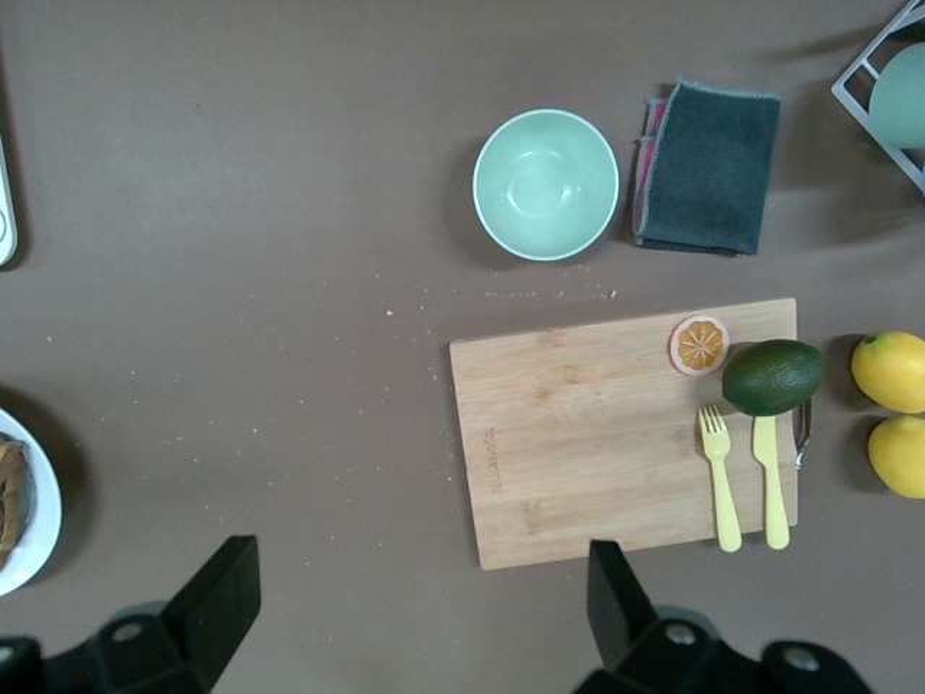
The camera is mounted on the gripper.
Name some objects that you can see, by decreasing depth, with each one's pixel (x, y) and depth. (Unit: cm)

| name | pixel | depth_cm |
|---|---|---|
| yellow knife | [776, 527] | 55.9 |
| wooden cutting board | [571, 437] | 53.9 |
| yellow fork | [716, 438] | 53.2 |
| orange slice | [698, 346] | 52.1 |
| white plate | [41, 500] | 52.0 |
| yellow lemon | [888, 366] | 50.2 |
| white dish rack | [853, 87] | 49.6 |
| mint green bowl | [545, 184] | 49.4 |
| dark teal cloth | [707, 182] | 49.2 |
| green avocado | [769, 378] | 47.3 |

